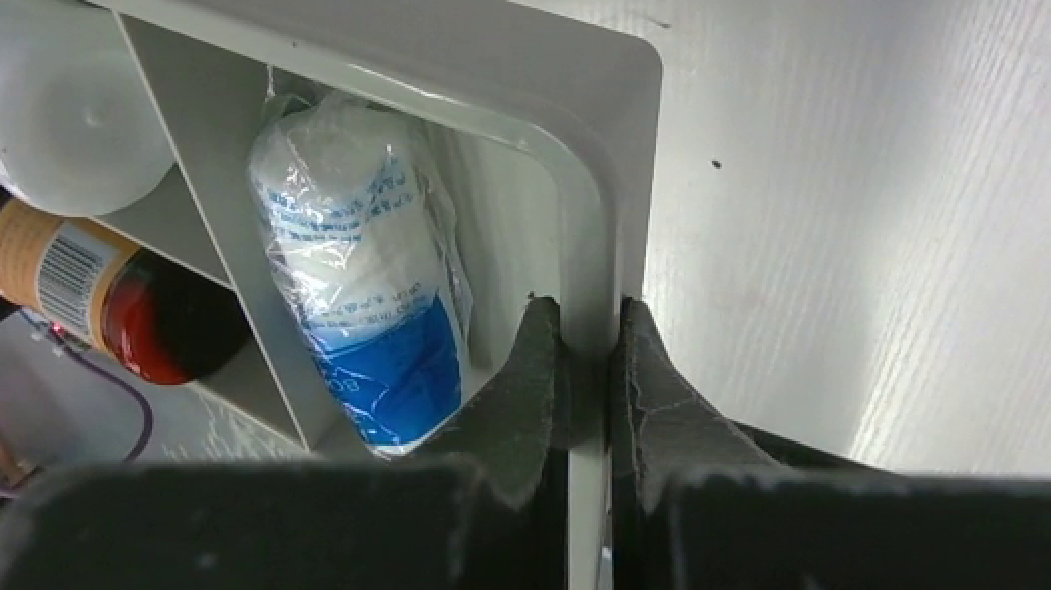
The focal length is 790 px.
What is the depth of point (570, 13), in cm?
30.2
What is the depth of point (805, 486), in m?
0.03
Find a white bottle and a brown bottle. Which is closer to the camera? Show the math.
White bottle: pixel (65, 129), depth ~ 17.5 cm
Brown bottle: pixel (157, 316), depth ~ 20.6 cm
Comparison: 17.5 < 20.6
Answer: white bottle
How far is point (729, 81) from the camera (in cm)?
29.1
